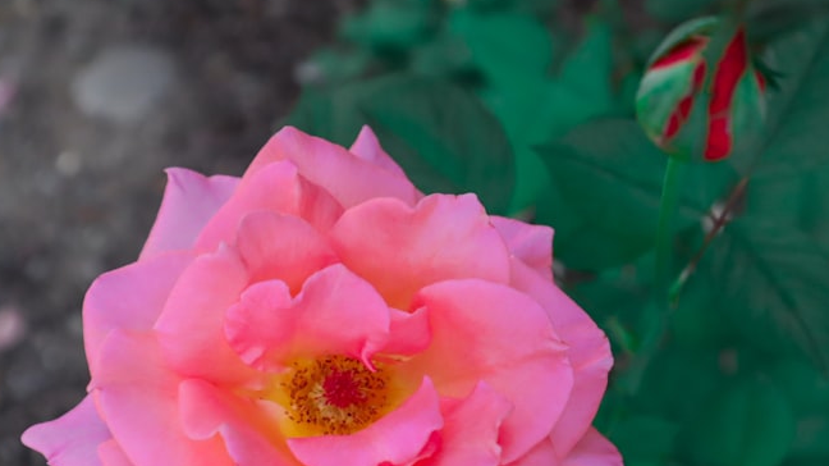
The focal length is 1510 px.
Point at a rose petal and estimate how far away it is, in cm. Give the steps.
Position in the image: (580, 353)
Opposite edges: (552, 279), (587, 428)
Size in the image = √((587 − 552)² + (428 − 279)²) = 153 px
Physical size ≈ 2.9 cm
Depth = focal length × physical size / size in the image = 1510 × 2.9 / 153 = 28.6 cm
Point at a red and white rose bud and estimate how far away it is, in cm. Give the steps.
Position in the image: (688, 83)
Opposite edges: (690, 159), (713, 18)
Size in the image = √((713 − 690)² + (159 − 18)²) = 143 px
Physical size ≈ 2.7 cm
Depth = focal length × physical size / size in the image = 1510 × 2.7 / 143 = 28.5 cm
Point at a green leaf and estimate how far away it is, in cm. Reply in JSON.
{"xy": [821, 82], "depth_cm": 33.1}
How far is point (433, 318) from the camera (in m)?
0.286
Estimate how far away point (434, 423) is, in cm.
27.4
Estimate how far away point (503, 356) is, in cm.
28.0
